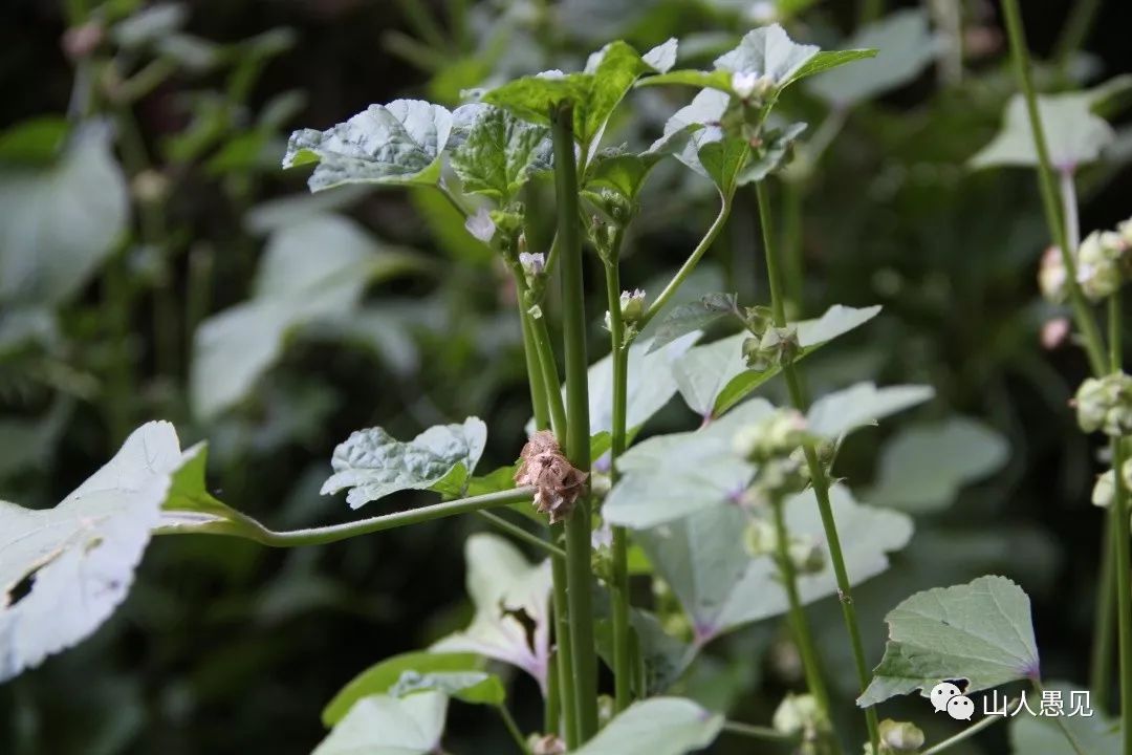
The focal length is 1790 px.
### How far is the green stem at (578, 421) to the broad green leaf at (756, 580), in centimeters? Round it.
approx 15 cm

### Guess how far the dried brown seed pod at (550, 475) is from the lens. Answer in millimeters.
The depth is 409 mm.

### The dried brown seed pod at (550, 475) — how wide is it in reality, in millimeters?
14 mm

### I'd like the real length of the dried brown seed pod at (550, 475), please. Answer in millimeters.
It measures roughly 20 mm.

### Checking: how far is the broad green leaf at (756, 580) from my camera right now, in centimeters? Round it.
I'd say 54 cm.

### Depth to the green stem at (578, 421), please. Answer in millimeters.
Its depth is about 412 mm.

